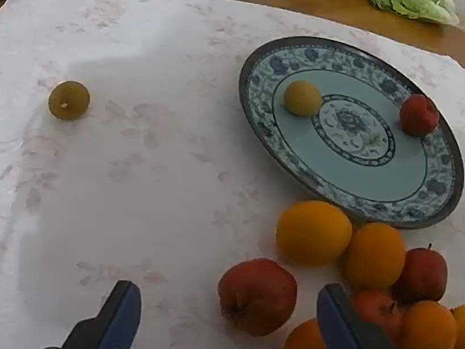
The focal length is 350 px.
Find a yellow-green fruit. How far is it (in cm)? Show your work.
Position in the image: (302, 98)
Opposite edges: (303, 79), (303, 116)
Apparent span = 116 - 79 = 37 px
Real span ≈ 2.4 cm
Depth = focal length × real span / apparent span = 350 × 2.4 / 37 = 22.7 cm
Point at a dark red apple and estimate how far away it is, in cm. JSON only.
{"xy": [422, 280], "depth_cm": 15.1}
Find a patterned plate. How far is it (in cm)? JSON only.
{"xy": [353, 155], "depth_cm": 21.5}
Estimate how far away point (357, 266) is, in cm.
15.7
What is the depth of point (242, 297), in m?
0.130
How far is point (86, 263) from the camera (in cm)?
15.1
